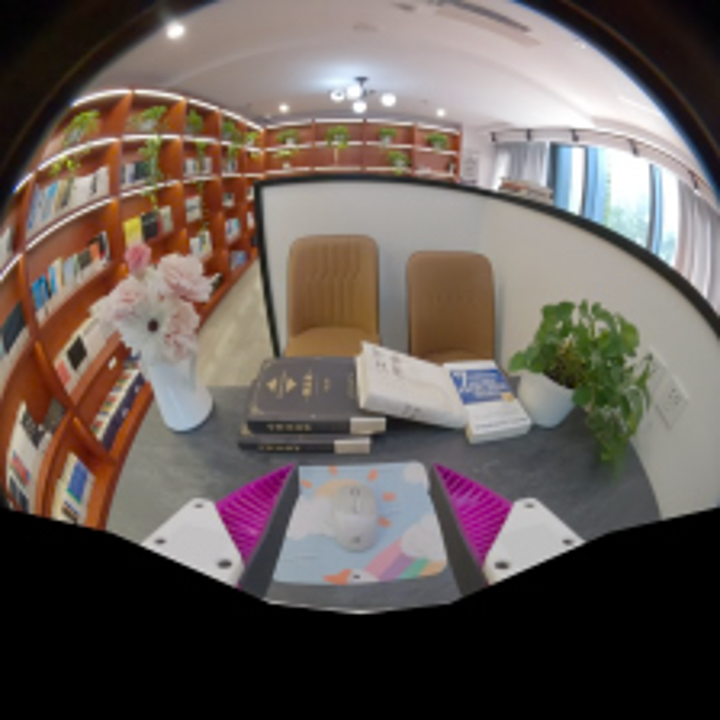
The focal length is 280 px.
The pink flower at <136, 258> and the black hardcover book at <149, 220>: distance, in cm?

190.2 cm

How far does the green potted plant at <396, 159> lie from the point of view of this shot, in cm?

357.3 cm

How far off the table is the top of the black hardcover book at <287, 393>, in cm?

6.9 cm

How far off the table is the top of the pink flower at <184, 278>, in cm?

33.4 cm

